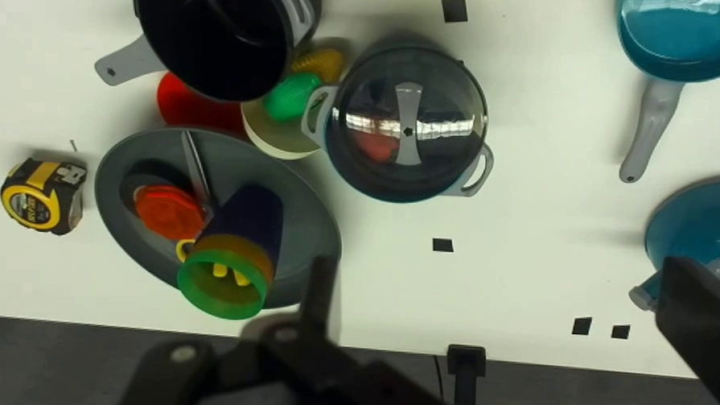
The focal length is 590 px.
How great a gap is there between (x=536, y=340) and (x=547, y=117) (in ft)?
0.994

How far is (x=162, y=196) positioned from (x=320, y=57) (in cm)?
21.8

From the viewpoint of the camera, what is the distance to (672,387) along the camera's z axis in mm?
1174

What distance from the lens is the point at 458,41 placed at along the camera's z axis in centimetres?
47.7

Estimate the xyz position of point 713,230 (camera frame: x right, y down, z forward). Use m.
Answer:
(0.300, 0.024, 0.490)

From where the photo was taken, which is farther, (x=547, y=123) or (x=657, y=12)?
(x=547, y=123)

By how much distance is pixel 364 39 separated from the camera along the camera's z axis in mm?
490

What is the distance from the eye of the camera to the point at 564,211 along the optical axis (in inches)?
22.26

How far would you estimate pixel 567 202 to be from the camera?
1.830 ft

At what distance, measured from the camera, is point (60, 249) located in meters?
0.718

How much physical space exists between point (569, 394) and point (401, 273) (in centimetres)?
71.2

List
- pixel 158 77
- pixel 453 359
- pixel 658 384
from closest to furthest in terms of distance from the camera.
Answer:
pixel 158 77 < pixel 453 359 < pixel 658 384

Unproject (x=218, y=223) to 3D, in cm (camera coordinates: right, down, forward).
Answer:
(-12.9, 1.9, 54.5)

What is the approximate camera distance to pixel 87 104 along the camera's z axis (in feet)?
1.895

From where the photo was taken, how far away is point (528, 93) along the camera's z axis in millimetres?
494

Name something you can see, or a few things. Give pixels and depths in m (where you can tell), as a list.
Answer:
- teal kettle [718, 223]: 0.490 m
- blue pan [705, 30]: 0.428 m
- blue pot [479, 173]
- black lid [447, 90]: 0.415 m

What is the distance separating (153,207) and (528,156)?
0.366 metres

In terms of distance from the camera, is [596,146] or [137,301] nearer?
[596,146]
